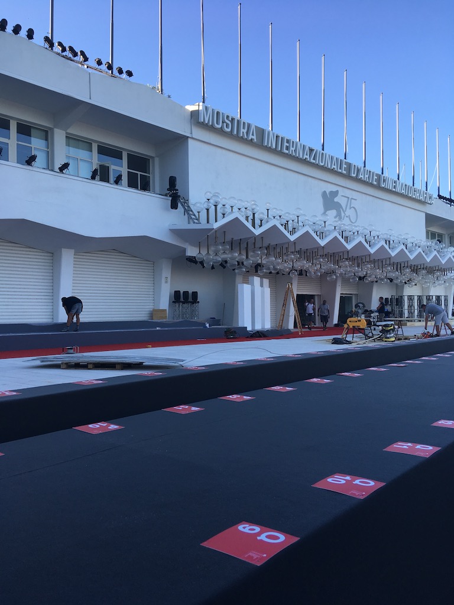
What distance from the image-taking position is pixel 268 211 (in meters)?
20.5

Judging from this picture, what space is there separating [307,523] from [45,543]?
1329 millimetres

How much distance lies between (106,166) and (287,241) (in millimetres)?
8212

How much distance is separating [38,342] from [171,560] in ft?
41.1

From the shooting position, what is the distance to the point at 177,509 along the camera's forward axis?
2.93m

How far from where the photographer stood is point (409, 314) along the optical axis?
32.3 metres

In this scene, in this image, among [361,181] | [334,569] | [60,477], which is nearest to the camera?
[334,569]

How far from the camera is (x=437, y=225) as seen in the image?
41.5 m

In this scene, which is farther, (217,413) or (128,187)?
(128,187)

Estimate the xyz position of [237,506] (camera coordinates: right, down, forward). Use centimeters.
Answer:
(6, 120, 296)

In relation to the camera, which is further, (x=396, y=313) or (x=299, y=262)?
(x=396, y=313)

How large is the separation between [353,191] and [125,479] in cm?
2844

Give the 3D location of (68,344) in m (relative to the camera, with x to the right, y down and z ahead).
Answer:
(-4.55, 1.21, 14.43)

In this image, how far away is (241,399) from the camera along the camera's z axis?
6852 millimetres

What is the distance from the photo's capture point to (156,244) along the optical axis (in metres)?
20.0

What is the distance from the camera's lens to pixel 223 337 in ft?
61.0

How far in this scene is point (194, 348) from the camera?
1380 centimetres

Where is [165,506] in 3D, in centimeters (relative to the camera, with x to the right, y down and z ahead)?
(-36, 121, 298)

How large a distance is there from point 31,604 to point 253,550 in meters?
0.96

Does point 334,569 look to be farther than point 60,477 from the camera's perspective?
No

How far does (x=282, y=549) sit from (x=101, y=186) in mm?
17231

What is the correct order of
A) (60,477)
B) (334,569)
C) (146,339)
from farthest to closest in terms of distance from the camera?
(146,339) → (60,477) → (334,569)

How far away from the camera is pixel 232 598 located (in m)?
1.91
